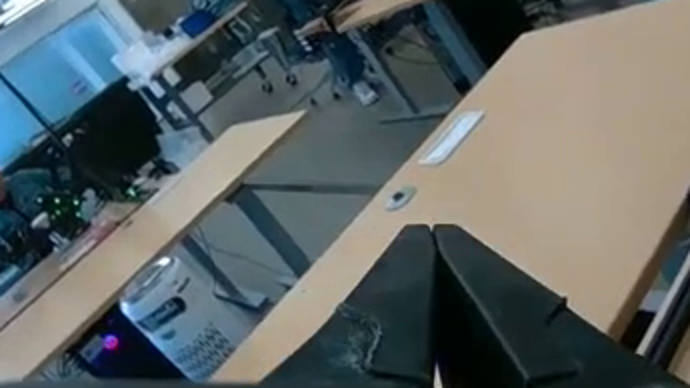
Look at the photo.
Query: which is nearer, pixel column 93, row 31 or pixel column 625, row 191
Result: pixel column 625, row 191
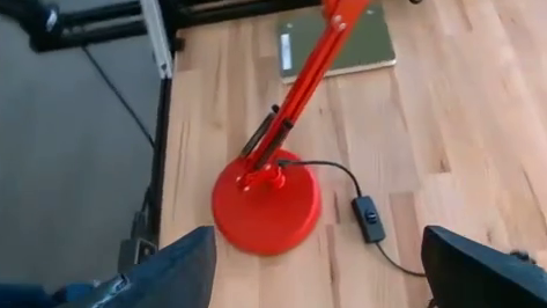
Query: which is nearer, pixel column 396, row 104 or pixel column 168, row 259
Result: pixel column 168, row 259
